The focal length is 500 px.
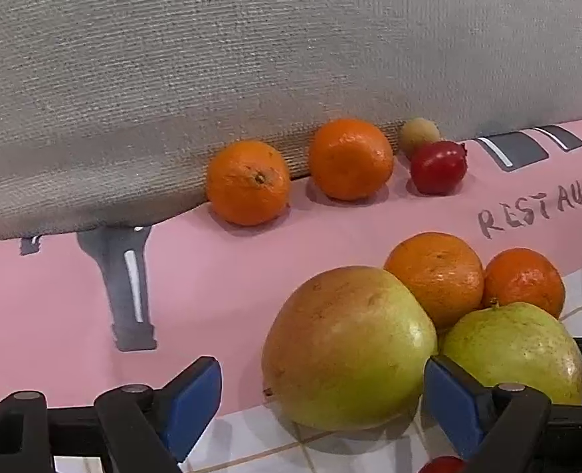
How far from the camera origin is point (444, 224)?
27.0 centimetres

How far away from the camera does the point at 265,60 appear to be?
0.819 feet

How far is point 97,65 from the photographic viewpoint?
220 mm

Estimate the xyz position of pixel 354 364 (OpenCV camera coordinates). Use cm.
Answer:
(2.1, 4.4, 16.5)

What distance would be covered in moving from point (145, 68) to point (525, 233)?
0.23 metres

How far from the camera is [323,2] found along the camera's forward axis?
0.795ft

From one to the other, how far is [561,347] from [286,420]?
0.11 meters

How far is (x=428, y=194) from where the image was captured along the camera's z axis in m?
0.29

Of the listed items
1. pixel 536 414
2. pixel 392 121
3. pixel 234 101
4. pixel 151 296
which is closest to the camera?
pixel 536 414

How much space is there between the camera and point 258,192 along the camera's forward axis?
0.25 m

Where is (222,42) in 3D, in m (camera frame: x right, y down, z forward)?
(-0.035, -0.098, 0.237)

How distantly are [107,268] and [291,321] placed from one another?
0.342 feet

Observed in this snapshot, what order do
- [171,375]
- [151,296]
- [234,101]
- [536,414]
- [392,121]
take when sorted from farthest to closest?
[392,121], [234,101], [151,296], [171,375], [536,414]

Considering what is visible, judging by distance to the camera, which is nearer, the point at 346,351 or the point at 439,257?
the point at 346,351

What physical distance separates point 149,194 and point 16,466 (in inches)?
8.35

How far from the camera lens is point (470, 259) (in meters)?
0.21

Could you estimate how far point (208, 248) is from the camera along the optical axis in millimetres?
252

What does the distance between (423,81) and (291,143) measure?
0.09m

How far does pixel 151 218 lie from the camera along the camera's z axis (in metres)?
0.27

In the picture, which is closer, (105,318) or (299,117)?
(105,318)

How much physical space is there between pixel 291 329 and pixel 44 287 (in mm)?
129

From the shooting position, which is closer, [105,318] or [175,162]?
[105,318]

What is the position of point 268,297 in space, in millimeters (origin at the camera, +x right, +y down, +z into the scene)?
(-11, 29, 237)
